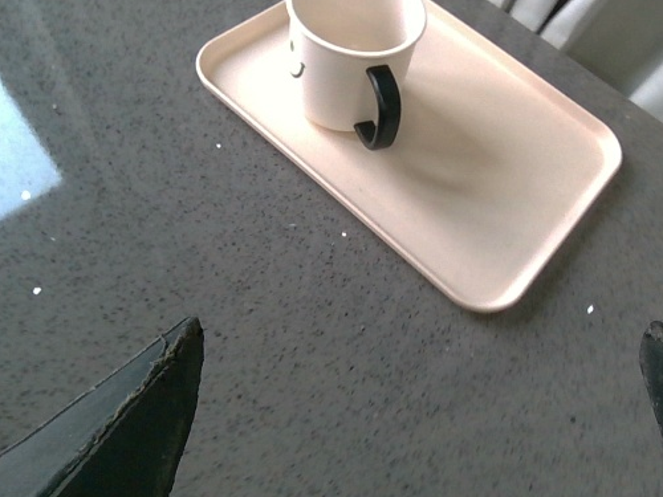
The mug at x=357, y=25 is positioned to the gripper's left.
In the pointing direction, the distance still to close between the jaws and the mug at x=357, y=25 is 11.6 in.
